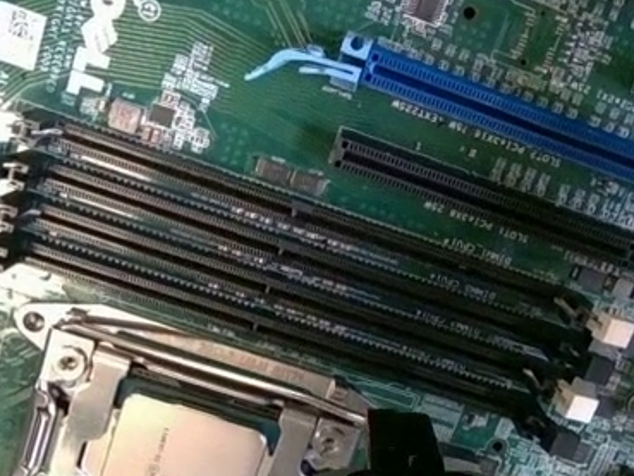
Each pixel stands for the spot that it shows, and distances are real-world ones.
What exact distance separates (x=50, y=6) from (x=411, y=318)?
4.47 inches

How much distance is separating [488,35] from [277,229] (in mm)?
68

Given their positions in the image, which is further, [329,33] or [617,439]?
[617,439]

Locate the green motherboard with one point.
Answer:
[227,48]

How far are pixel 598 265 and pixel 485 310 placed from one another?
0.031 meters

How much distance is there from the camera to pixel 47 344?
0.564 feet

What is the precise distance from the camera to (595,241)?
159 millimetres

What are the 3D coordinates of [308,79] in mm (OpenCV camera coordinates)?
(-2, -37, 159)

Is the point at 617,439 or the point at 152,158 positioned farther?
the point at 617,439

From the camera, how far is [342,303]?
16.9cm

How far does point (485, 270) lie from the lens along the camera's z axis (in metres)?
0.167

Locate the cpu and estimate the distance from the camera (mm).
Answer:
(167, 468), 175 mm

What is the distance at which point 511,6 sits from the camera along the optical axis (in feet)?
0.509

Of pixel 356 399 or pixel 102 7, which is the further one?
pixel 356 399

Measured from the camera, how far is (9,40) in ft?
0.519

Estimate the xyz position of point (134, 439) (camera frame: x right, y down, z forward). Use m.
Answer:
(-0.046, 0.051, 0.174)

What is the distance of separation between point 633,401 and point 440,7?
11.5 centimetres

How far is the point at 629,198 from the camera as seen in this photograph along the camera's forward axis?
0.166 meters

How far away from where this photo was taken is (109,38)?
0.517 ft
